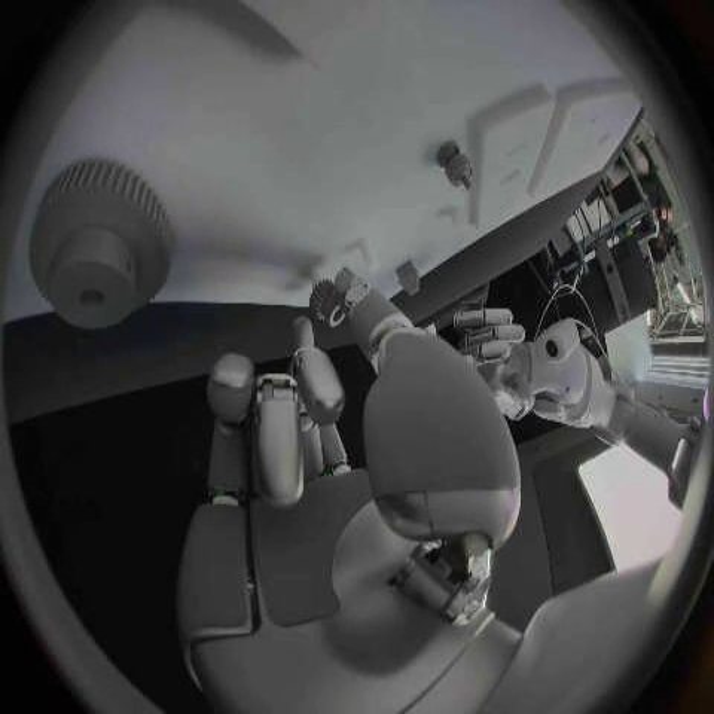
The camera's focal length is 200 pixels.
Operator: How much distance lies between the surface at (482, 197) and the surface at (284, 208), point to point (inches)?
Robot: 5.5in
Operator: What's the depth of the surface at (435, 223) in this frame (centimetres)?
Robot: 13.9cm
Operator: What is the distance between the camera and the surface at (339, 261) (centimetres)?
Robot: 13.9cm
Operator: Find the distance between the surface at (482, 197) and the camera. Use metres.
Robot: 0.113m
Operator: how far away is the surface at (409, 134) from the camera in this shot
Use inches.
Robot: 2.5in
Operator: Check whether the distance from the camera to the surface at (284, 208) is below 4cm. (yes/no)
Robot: no
